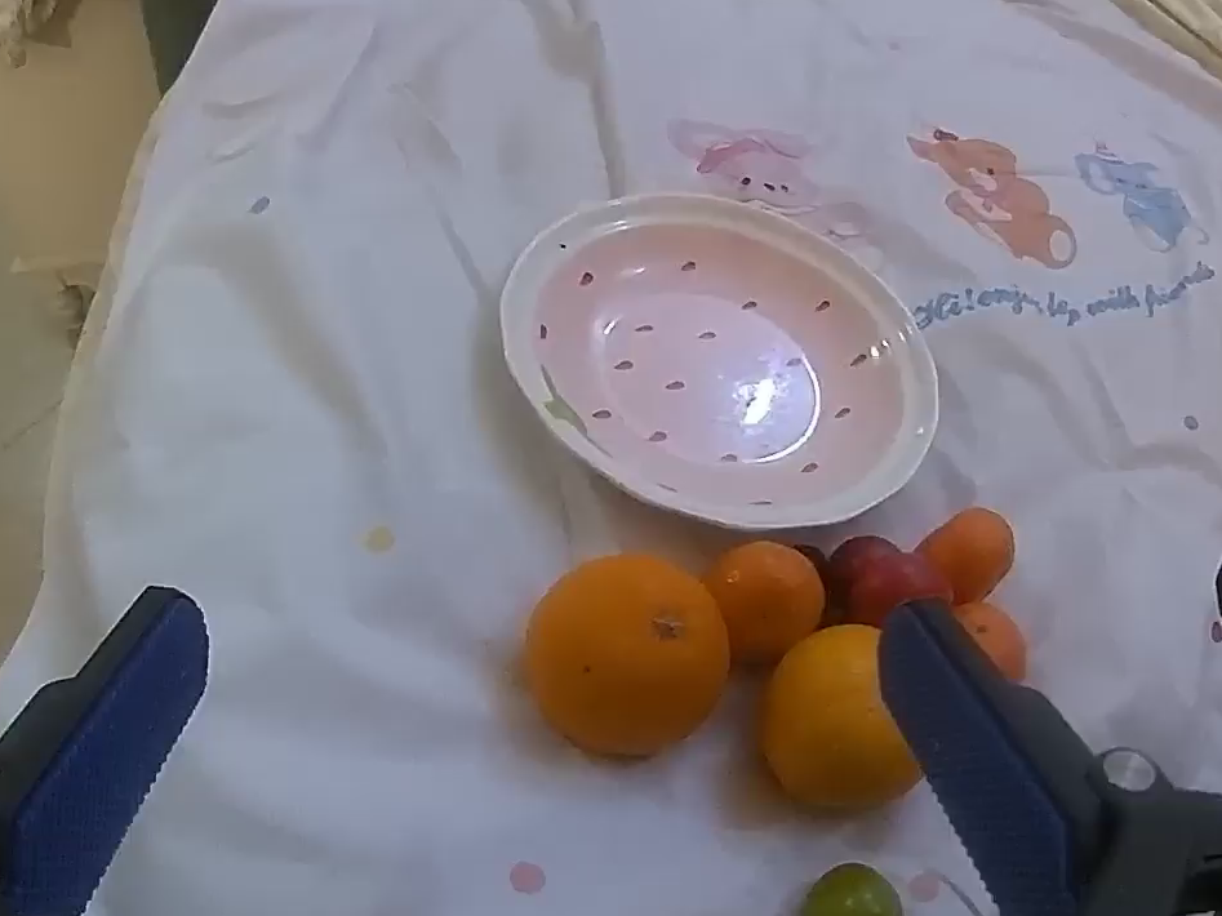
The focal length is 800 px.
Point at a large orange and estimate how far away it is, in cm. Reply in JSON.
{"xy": [625, 652], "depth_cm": 21.6}
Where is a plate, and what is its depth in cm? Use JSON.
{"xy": [697, 343], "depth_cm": 37.0}
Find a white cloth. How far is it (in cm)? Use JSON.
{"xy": [439, 58], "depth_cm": 51.0}
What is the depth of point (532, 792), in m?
0.21
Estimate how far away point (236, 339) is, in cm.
31.9
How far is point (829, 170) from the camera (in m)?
0.46
